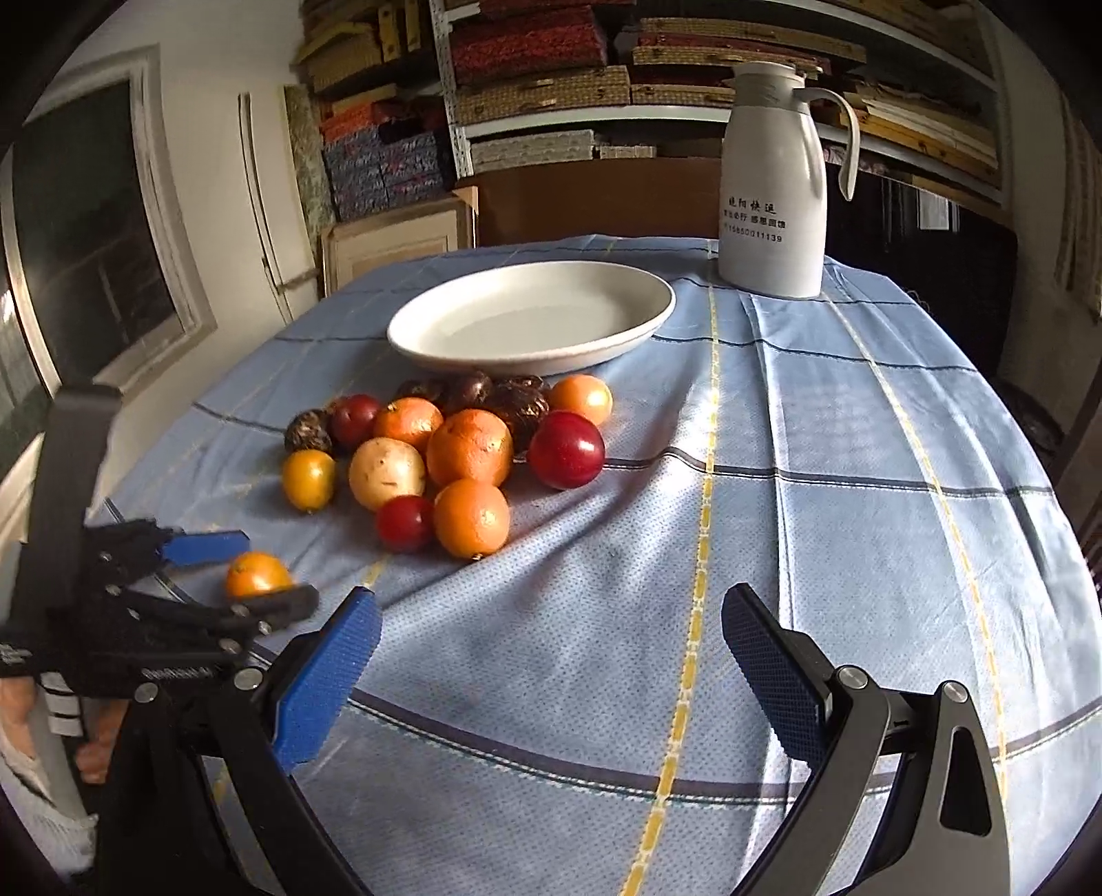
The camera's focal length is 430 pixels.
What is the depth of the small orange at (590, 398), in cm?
26.5
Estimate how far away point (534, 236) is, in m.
1.206
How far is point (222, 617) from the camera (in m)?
0.114
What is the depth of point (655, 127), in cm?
97.4
